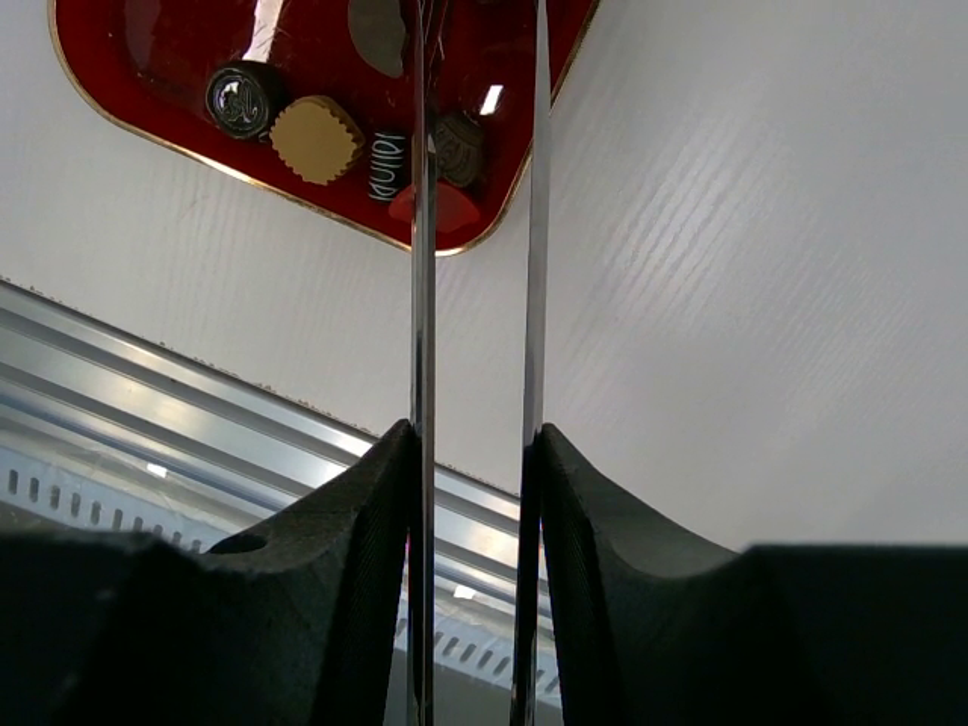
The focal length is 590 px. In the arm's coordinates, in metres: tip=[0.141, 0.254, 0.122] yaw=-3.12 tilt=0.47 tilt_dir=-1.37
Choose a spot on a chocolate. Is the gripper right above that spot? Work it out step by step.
Chocolate: at (459, 136)
Spot straight below the gripper: (503, 301)
Offset right in the picture ≈ -0.016 m
Offset up in the picture ≈ 0.065 m
Picture right, in the arm's axes = (cos(yaw), sin(yaw)) = (cos(-3.12), sin(-3.12)) = (-1.000, -0.022)
Picture up, in the arm's axes = (-sin(yaw), cos(yaw)) = (0.022, -1.000)
Move = offset right × picture right + offset up × picture up = -0.016 × (-1.000, -0.022) + 0.065 × (0.022, -1.000) = (0.017, -0.065) m
Goal = tip + move = (0.141, 0.254) + (0.017, -0.065) = (0.158, 0.189) m
Distance to move = √(0.017² + (-0.065)²) = 0.067 m
Lined up (within 0.02 m)? 0.067 ≥ 0.02, so no
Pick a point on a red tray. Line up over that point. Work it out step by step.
Red tray: at (139, 59)
Spot straight below the gripper: (503, 301)
Offset right in the picture ≈ -0.135 m
Offset up in the picture ≈ 0.091 m
Picture right, in the arm's axes = (cos(yaw), sin(yaw)) = (cos(-3.12), sin(-3.12)) = (-1.000, -0.022)
Picture up, in the arm's axes = (-sin(yaw), cos(yaw)) = (0.022, -1.000)
Move = offset right × picture right + offset up × picture up = -0.135 × (-1.000, -0.022) + 0.091 × (0.022, -1.000) = (0.137, -0.088) m
Goal = tip + move = (0.141, 0.254) + (0.137, -0.088) = (0.278, 0.166) m
Distance to move = √(0.137² + (-0.088)²) = 0.163 m
Lined up before moving (within 0.02 m)? 0.163 ≥ 0.02, so no
